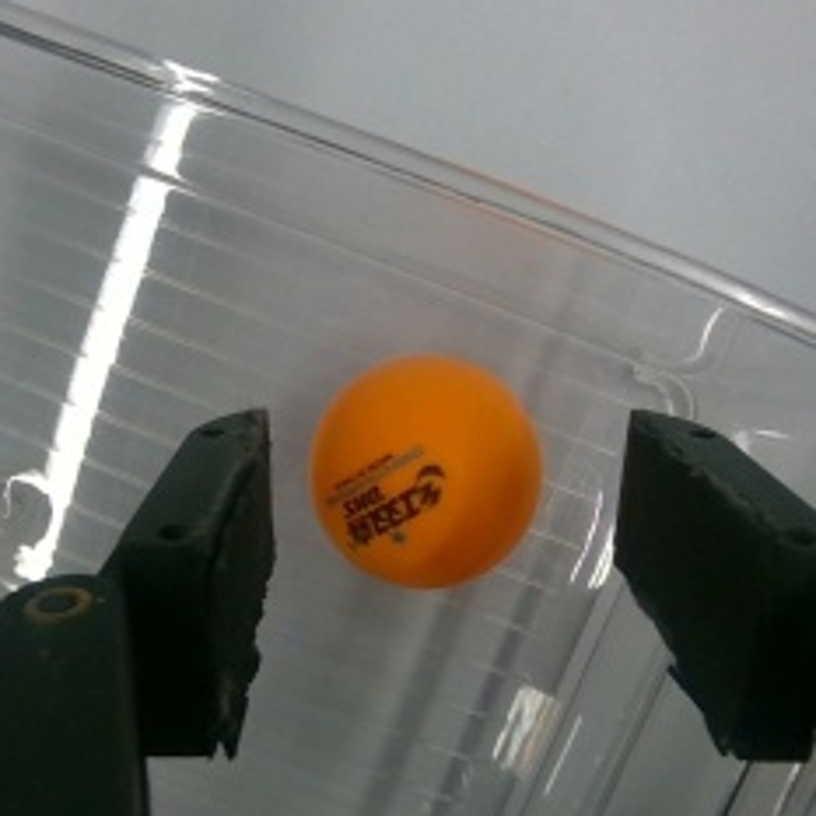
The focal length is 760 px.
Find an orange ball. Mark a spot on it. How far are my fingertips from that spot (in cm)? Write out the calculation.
Where the fingertips would meet: at (446, 471), depth ~ 11.4 cm
Orange ball: at (425, 457), depth ~ 11.5 cm
Forward = object depth - fingertip depth = 11.5 - 11.4 = 0.1 cm
Right of the fingertips ~ -0.3 cm
Down from the fingertips ~ -0.2 cm
Straight-line distance = sqrt(forward**2 + right**2 + down**2) = sqrt(0.1**2 + (-0.3)**2 + (-0.2)**2) = 0.4 cm
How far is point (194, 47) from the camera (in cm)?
15.5
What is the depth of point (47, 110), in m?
0.157
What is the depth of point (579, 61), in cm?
15.2
